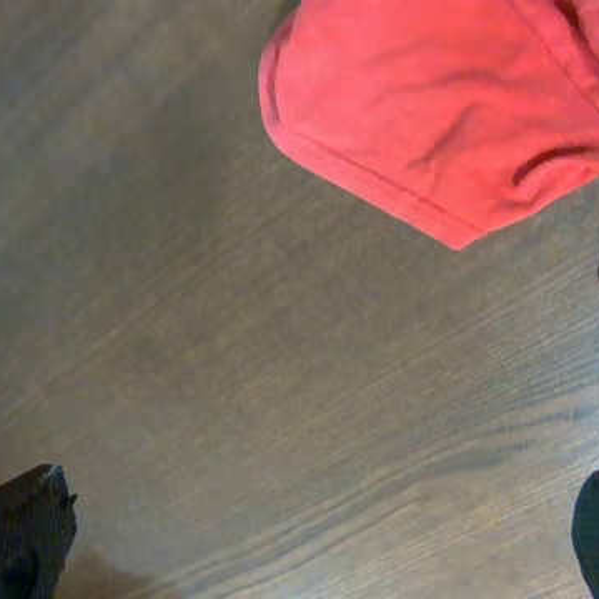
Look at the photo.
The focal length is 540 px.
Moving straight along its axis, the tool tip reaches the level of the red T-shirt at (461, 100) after 21.8 cm.
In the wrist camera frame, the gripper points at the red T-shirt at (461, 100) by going up.
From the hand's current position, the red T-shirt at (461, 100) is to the right.
